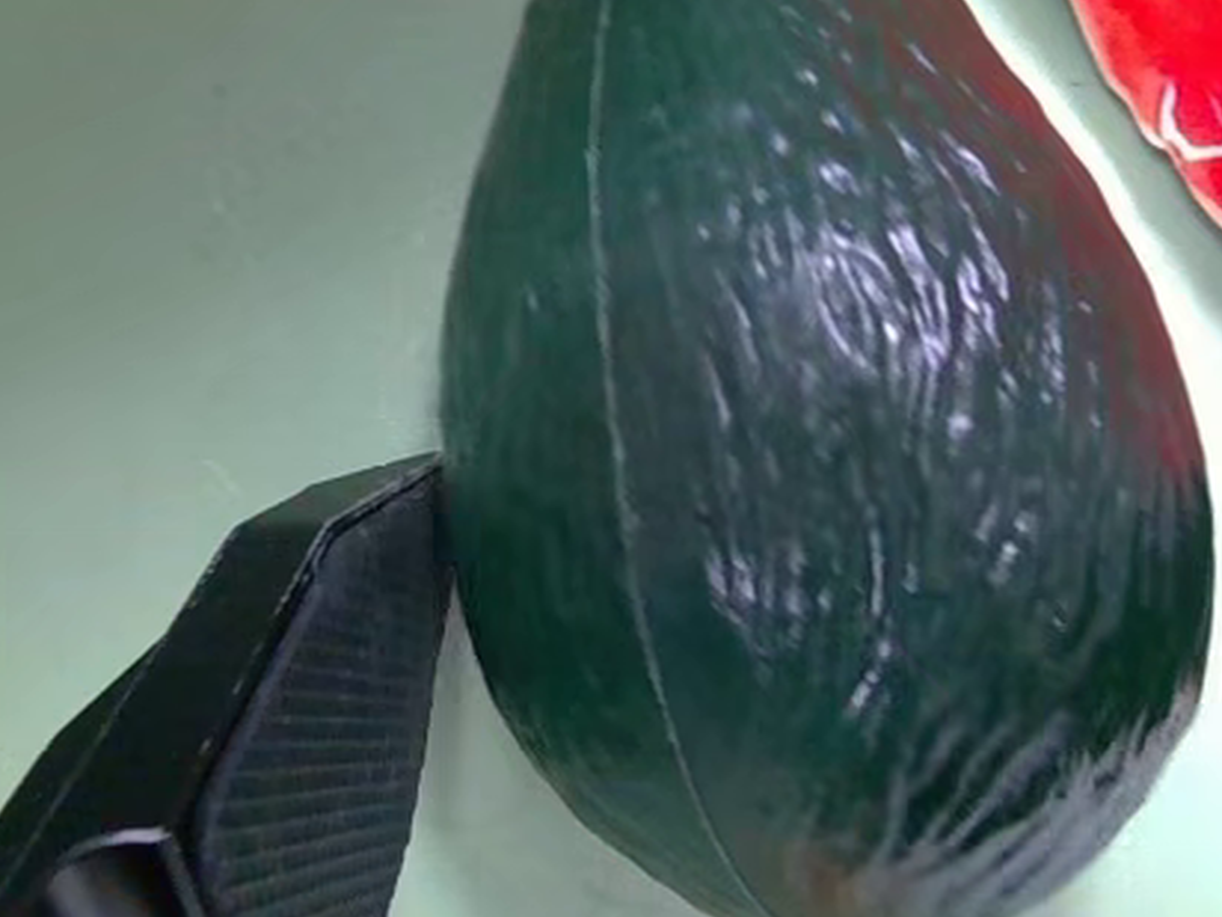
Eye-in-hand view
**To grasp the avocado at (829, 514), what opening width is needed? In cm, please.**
~5.4 centimetres

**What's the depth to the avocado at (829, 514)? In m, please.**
~0.068 metres

